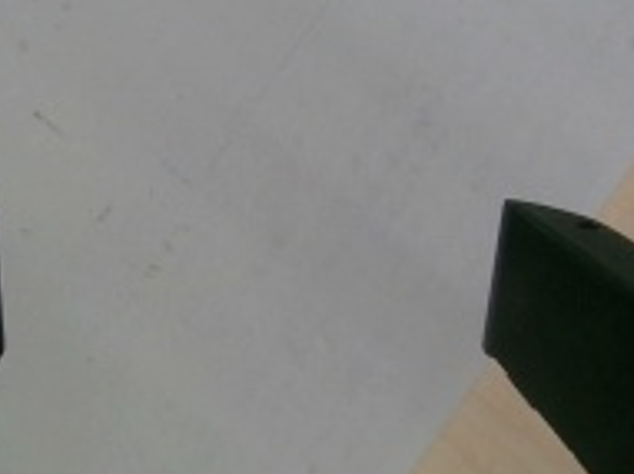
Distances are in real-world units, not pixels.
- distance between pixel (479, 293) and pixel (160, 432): 4.9 inches
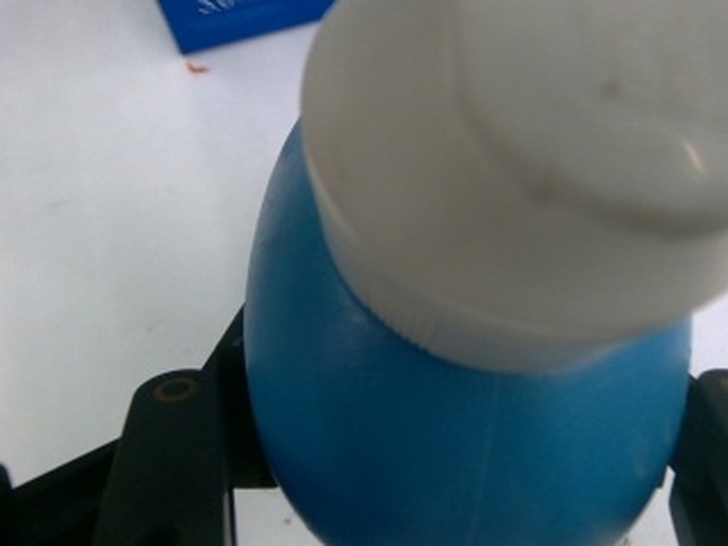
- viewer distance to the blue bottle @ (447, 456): 2.4 inches
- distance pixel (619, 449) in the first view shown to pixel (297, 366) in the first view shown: 7.3 inches
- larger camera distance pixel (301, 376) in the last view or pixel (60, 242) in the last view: pixel (60, 242) in the last view
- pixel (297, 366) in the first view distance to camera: 10.5 inches
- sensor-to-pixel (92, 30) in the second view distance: 11.2 inches
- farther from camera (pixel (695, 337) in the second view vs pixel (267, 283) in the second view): pixel (695, 337) in the second view
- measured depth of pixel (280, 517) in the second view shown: 7.8 inches
